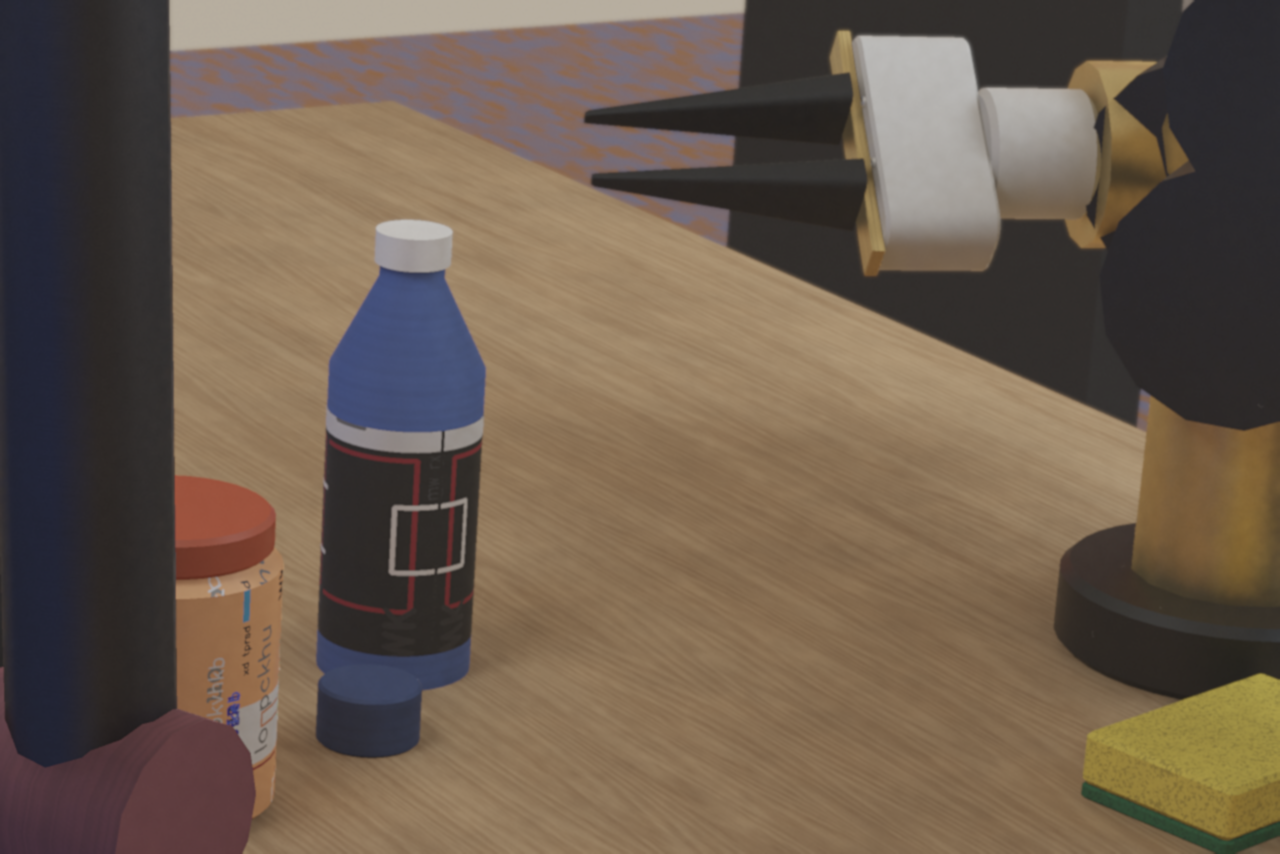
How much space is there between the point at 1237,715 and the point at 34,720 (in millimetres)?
604

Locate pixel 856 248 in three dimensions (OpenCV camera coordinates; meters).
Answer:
(0.235, -0.194, 4.188)

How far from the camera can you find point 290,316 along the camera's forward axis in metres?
2.040

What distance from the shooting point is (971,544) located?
5.767 ft

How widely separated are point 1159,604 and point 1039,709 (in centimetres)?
7.2

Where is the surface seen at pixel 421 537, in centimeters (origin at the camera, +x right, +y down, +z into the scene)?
(-8.6, 4.4, 152.0)

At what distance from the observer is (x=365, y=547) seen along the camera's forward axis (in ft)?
4.995

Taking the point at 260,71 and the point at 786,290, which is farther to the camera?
the point at 260,71

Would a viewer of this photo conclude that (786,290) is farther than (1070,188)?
Yes

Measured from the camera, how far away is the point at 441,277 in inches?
59.58

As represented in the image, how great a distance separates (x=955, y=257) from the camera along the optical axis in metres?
1.698

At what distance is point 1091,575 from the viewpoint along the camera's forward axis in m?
1.622

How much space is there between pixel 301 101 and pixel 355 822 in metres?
4.694

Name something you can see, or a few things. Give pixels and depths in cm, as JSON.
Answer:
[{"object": "cylinder", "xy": [368, 711], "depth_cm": 146.4}]

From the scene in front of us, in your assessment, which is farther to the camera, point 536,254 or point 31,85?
point 536,254

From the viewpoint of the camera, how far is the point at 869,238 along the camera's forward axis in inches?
66.36

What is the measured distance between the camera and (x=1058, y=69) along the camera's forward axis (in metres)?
3.869

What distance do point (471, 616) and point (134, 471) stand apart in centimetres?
54.3
